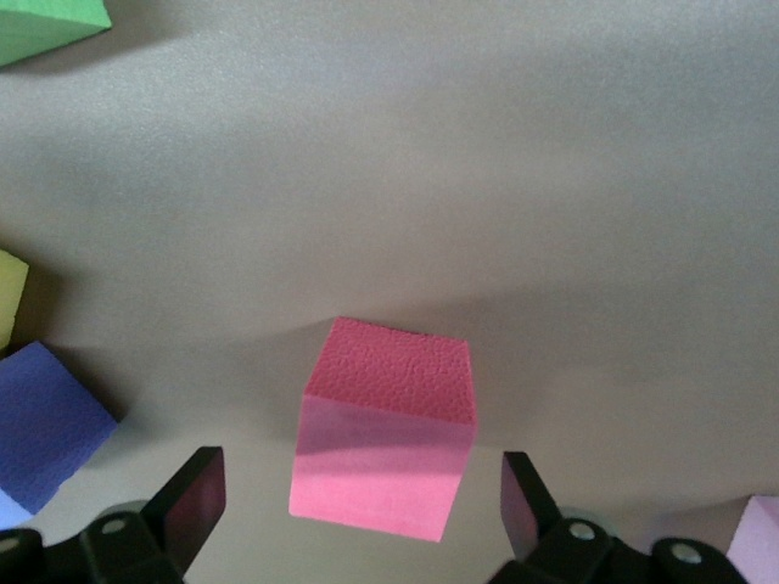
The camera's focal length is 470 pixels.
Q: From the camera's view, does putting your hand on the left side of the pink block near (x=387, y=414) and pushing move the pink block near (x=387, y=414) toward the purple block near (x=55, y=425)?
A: no
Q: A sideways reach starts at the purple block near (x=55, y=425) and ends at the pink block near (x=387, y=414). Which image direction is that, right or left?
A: right
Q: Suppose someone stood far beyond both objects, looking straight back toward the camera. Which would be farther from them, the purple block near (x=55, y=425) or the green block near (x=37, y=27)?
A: the green block
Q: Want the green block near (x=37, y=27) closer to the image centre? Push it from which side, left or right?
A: left
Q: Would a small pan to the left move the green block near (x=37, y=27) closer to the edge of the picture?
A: no
